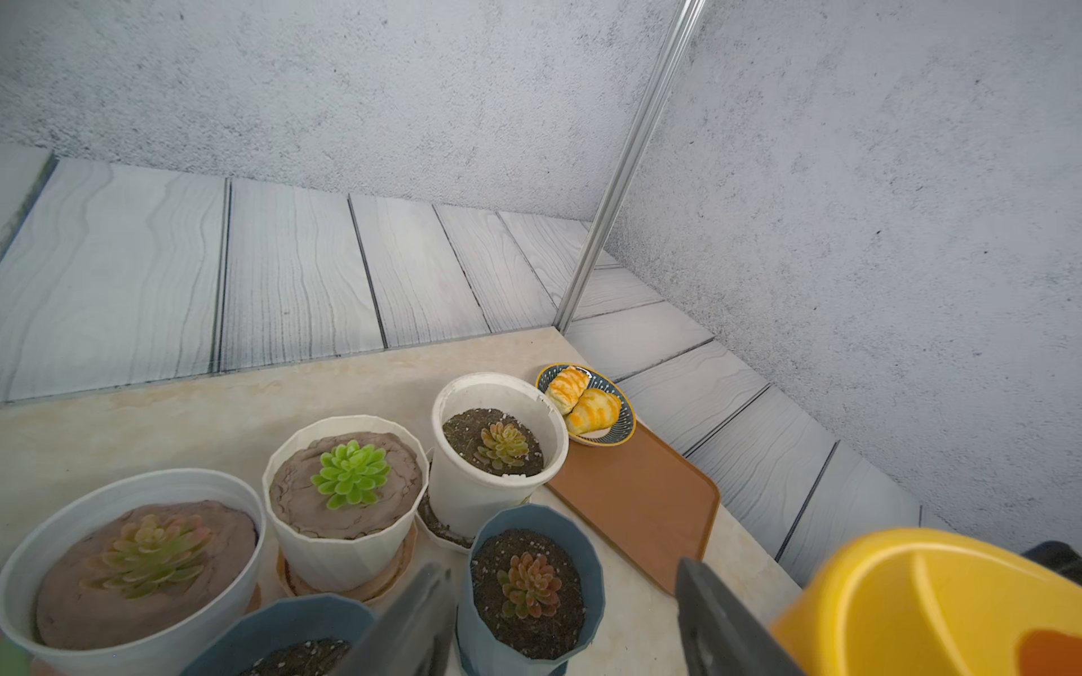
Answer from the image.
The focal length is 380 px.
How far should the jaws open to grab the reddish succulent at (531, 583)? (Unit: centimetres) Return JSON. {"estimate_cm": 6.0}
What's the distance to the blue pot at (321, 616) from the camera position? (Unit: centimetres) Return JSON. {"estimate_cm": 28.8}
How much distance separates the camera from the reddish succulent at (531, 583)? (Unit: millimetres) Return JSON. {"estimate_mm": 362}
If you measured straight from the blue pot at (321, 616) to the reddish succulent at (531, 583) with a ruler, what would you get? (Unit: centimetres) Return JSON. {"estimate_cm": 17.4}
